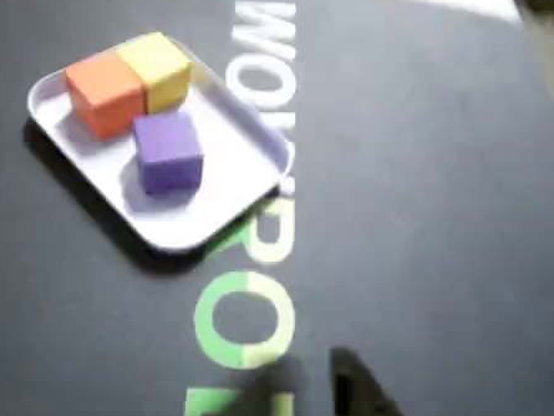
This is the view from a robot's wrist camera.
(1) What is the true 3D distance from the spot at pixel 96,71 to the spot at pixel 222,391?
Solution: Around 12.1 centimetres
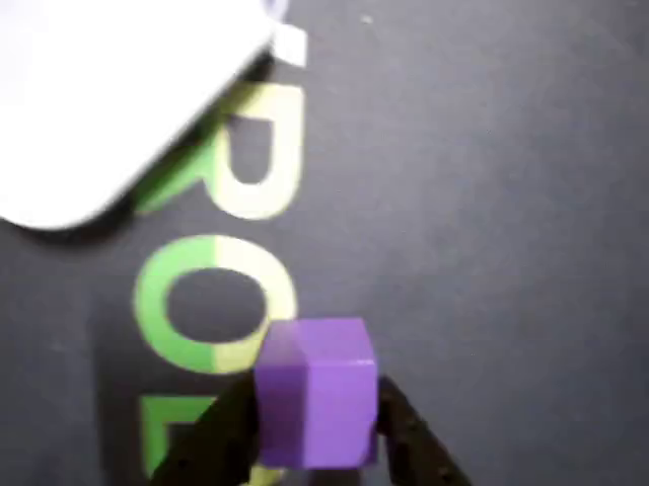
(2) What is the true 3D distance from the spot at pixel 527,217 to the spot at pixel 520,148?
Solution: Around 1.6 centimetres
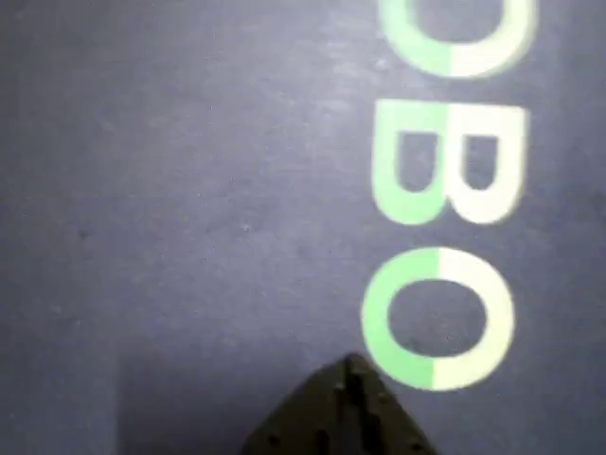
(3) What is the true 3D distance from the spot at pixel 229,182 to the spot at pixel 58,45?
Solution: Around 5.3 centimetres
